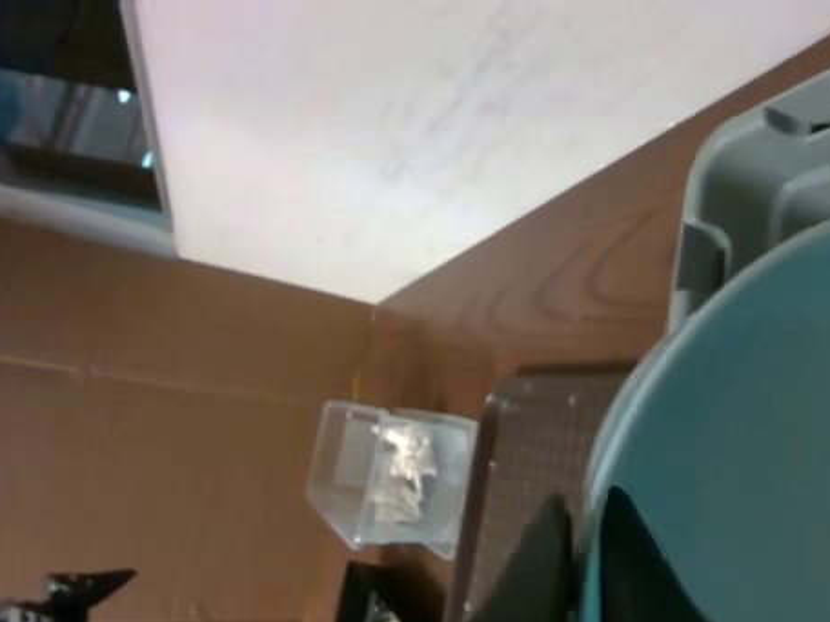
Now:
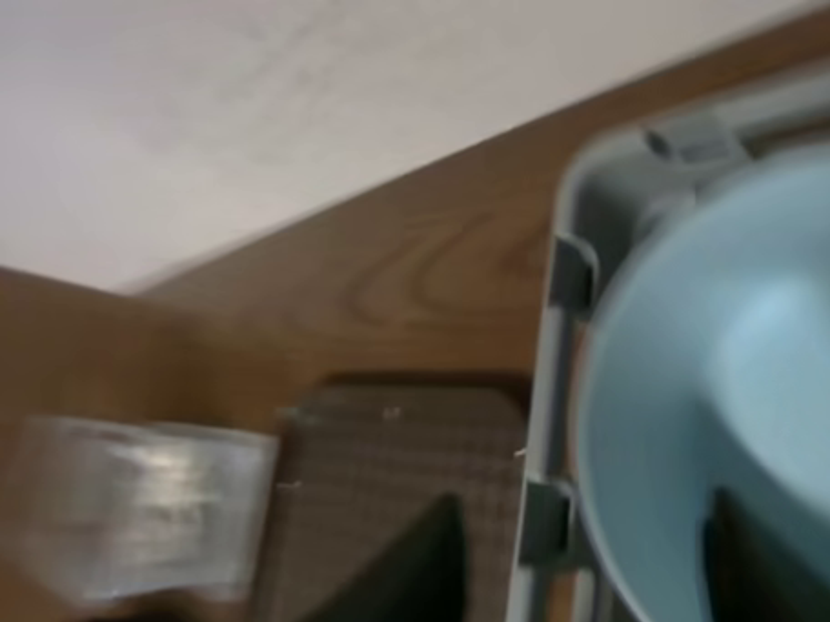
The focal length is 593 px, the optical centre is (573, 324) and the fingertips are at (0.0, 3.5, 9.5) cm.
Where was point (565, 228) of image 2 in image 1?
[691, 213]
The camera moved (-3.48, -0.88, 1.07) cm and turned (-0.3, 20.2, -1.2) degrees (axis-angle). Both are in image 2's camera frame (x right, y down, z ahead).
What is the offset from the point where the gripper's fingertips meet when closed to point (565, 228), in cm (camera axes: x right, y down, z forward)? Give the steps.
In image 1: (691, 213)
Lens distortion: small
Without the rotation = (691, 213) rotated by (0.3, -20.2, 1.2) degrees = (482, 211)
Disparity in x = 482 - 565 = -83 px
Pixels from centre = 482 - 573 = -91 px
Depth = (focal length * move right - pixels from centre * move ahead) / disparity = (593 * (-3.48) - (-91) * 1.07) / (-83) = (-2063.64 - (-97.37)) / (-83) = -1966.27 / (-83) = 23.7 cm
Right of the camera = (x - centre x) * depth / focal length = (565 - 573) * 23.7 / 593 = -0.3 cm
Down from the camera = (y - centre y) * depth / focal length = (228 - 324) * 23.7 / 593 = -3.8 cm
Offset = (right, down, depth) - fingertips = (-0.3, -3.8, 23.7) - (0.0, 3.5, 9.5) = (-0.3, -7.3, 14.2) cm
Between the fingers? no
